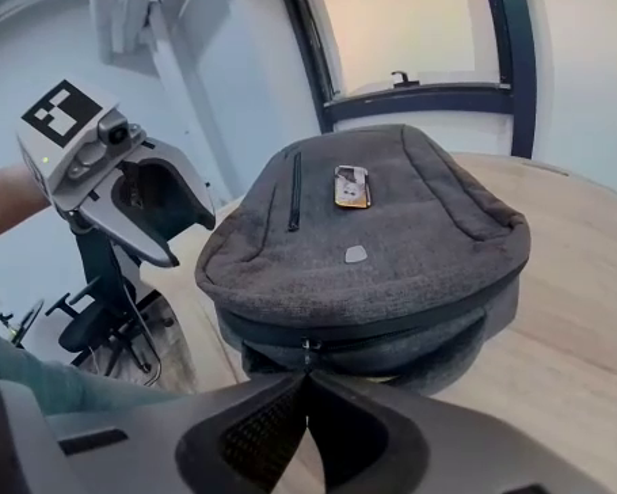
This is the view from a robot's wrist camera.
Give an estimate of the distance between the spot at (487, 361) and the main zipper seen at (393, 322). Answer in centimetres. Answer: 7.5 centimetres
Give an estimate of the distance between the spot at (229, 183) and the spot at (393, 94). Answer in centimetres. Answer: 119.0 centimetres
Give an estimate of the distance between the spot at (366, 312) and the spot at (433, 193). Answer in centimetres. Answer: 17.9 centimetres
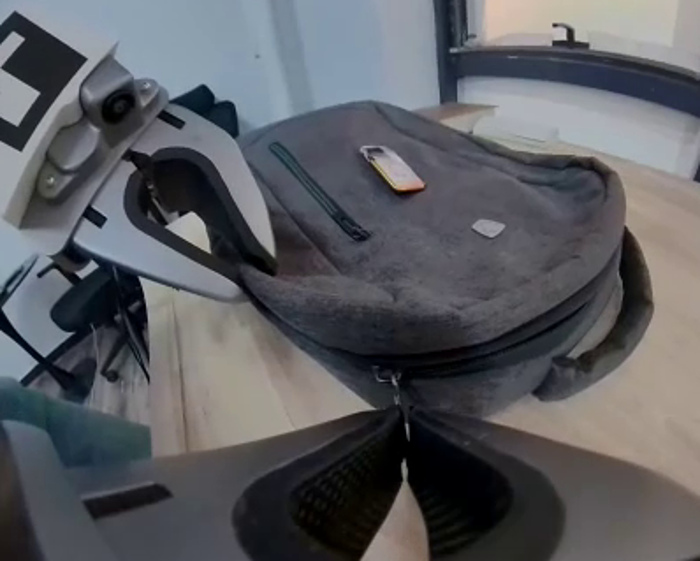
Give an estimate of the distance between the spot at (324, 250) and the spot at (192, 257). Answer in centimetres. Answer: 9.0 centimetres
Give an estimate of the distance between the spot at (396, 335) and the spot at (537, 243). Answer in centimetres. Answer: 11.7 centimetres
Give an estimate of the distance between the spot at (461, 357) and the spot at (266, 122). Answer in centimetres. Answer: 156.5 centimetres
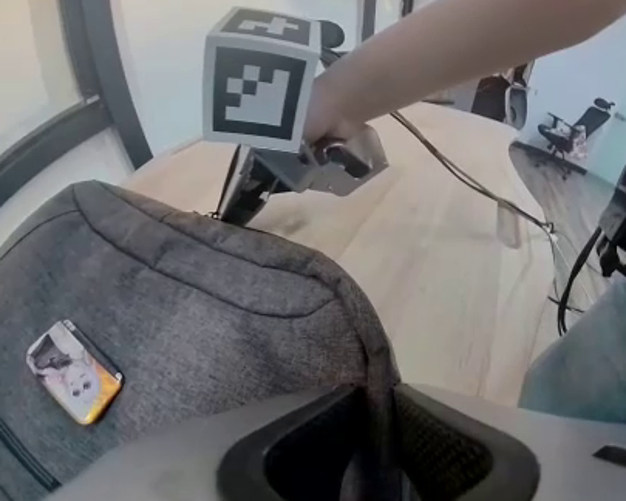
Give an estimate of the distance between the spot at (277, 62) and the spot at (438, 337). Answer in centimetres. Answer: 20.6 centimetres
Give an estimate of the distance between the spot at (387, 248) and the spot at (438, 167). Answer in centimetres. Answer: 21.7 centimetres
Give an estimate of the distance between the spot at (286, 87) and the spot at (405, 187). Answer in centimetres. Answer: 21.8 centimetres
